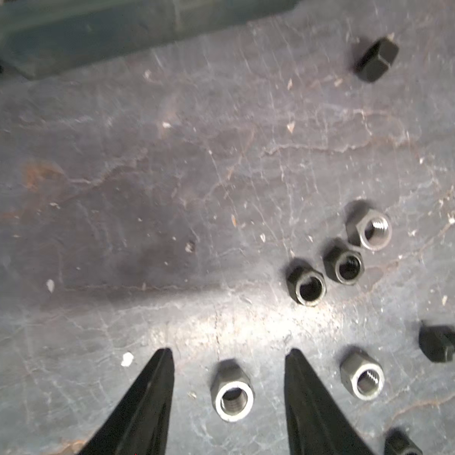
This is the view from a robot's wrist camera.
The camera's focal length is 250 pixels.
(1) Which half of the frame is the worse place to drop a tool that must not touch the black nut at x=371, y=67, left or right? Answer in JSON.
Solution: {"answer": "right"}
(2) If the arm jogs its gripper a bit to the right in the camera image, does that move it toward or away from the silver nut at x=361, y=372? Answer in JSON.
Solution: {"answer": "toward"}
